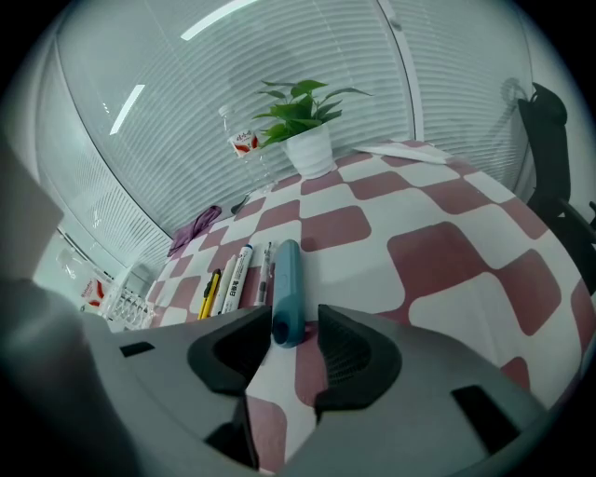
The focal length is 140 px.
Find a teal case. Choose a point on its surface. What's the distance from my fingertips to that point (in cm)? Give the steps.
Where the fingertips would meet: at (288, 302), depth ≈ 10.7 cm
Teal case: at (285, 283), depth ≈ 11.7 cm
Ahead = object depth - fingertip depth = 11.7 - 10.7 = 1.0 cm
Right of the fingertips ≈ -0.3 cm
Down from the fingertips ≈ -1.2 cm
Straight-line distance = √(ahead² + right² + down²) = √(1.0² + (-0.3)² + (-1.2)²) = 1.6 cm
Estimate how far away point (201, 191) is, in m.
0.446
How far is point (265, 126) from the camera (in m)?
0.323
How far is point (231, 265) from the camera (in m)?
0.184
